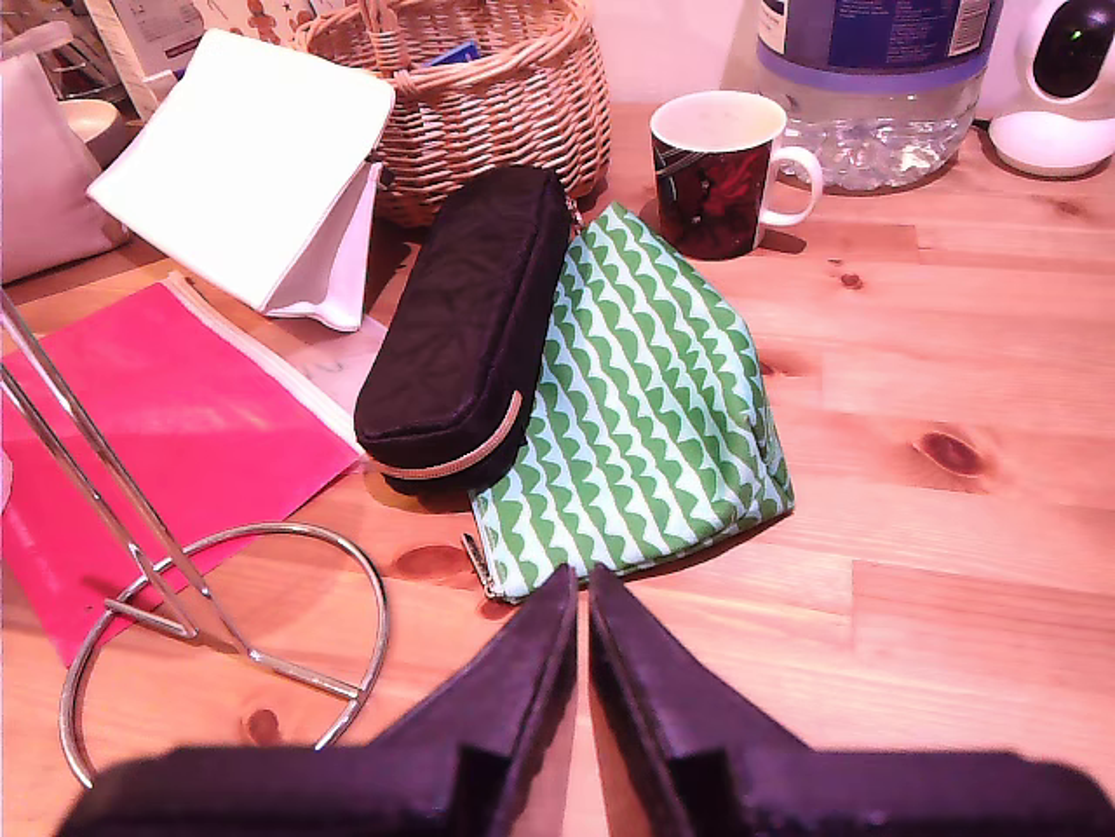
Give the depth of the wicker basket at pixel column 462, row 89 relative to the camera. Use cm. Approx. 47.6 centimeters.
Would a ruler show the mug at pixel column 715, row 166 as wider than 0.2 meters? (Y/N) N.
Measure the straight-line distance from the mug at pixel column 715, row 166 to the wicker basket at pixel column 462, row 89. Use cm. Approx. 15.8 centimeters.
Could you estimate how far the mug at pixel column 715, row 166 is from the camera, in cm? Approx. 46.3 centimeters.
